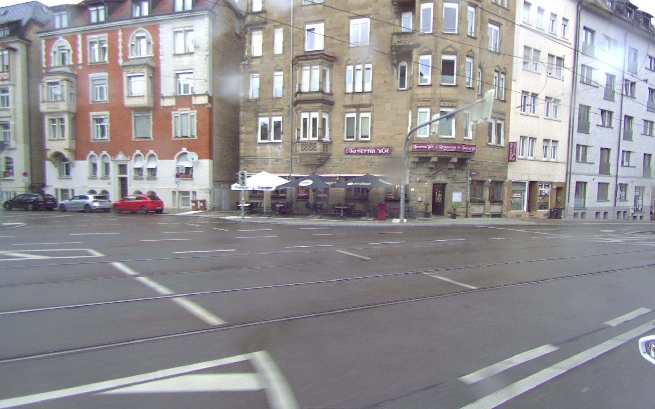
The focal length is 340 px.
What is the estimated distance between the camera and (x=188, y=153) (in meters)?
28.7

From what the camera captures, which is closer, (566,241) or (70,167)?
(566,241)

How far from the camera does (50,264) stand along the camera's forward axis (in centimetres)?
631

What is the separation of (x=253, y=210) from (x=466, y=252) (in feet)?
63.8

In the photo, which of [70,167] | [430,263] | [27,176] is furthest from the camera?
[70,167]

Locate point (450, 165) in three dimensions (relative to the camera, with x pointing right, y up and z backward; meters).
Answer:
(8.72, 2.90, -24.24)

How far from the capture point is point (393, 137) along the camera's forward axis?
24.8 metres

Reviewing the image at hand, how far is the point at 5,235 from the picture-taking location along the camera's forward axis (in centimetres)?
987

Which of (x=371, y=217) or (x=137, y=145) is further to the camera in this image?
(x=137, y=145)

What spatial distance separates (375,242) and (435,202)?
1626cm

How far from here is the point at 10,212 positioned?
9.74m

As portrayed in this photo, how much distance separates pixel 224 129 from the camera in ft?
103

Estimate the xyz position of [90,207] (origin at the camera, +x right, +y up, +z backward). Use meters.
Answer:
(-19.00, -0.02, -26.66)

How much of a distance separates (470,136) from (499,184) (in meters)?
6.10

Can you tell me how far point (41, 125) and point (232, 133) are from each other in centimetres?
2203

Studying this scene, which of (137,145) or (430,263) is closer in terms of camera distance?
(430,263)

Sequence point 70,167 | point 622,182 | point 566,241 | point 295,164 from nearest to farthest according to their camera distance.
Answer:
point 566,241 → point 295,164 → point 70,167 → point 622,182

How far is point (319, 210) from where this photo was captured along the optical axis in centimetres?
2580

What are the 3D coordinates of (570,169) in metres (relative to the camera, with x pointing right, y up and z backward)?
(22.64, 3.41, -31.64)

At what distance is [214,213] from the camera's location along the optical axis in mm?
23826

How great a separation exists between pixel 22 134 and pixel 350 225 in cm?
3802

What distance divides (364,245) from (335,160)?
16583 millimetres

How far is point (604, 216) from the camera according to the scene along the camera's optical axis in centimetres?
3522
